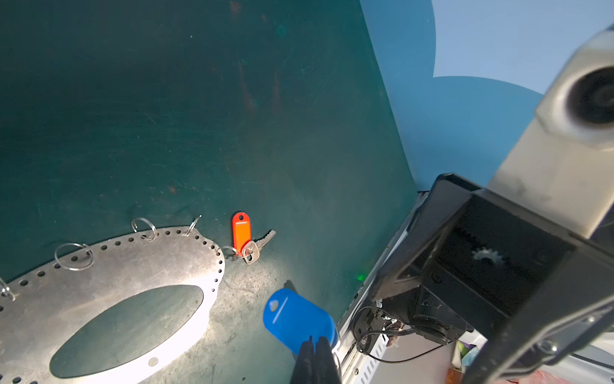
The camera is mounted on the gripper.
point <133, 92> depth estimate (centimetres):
23.3
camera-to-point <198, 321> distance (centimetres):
24.7
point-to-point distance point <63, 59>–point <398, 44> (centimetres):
51.1
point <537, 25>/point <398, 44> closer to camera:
point <537, 25>
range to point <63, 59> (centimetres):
20.5
